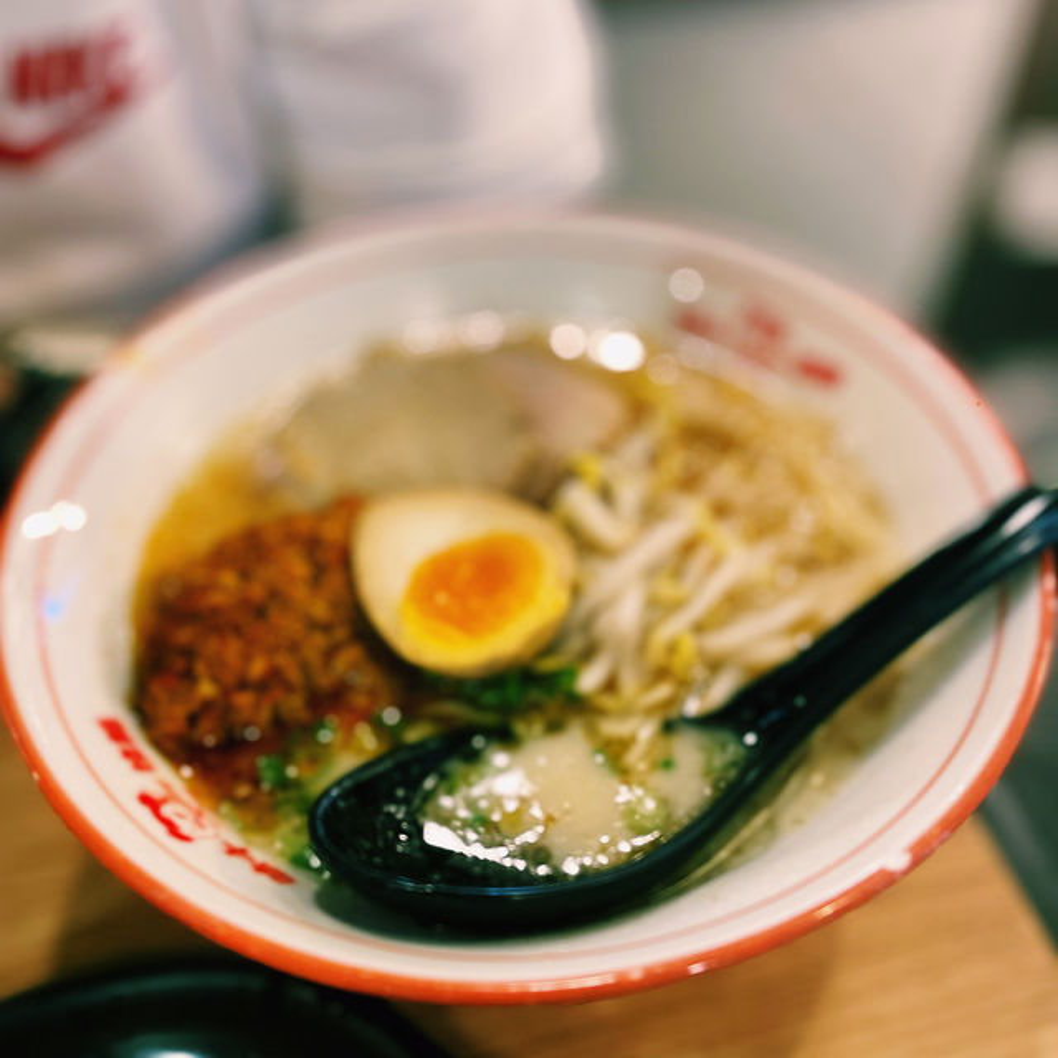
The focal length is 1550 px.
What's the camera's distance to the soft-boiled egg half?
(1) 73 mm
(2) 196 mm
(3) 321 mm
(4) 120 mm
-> (3)
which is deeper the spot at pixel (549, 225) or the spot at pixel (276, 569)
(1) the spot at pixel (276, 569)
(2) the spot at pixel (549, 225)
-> (2)
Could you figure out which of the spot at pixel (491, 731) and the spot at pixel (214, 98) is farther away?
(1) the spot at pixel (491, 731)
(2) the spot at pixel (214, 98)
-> (2)
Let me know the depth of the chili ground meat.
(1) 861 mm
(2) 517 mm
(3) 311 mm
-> (3)
